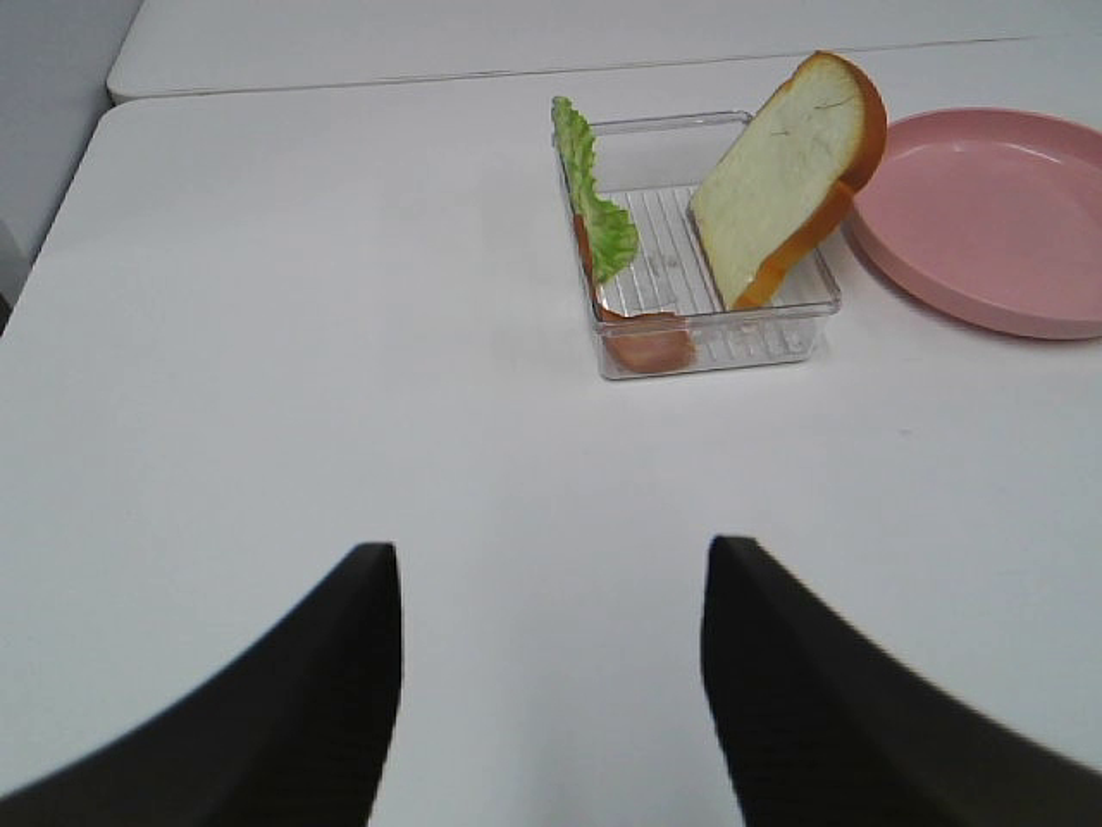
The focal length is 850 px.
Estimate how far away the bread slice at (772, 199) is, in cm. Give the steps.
Real size ≈ 13.5 cm
Endpoints: (713, 276), (867, 80)
Apparent size = sqrt((867 - 713)^2 + (276 - 80)^2) = 249 px
Depth = focal length * real size / apparent size = 850 * 13.5 / 249 = 46.1 cm
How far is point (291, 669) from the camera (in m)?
0.083
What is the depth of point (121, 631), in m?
0.387
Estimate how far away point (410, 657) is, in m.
0.375
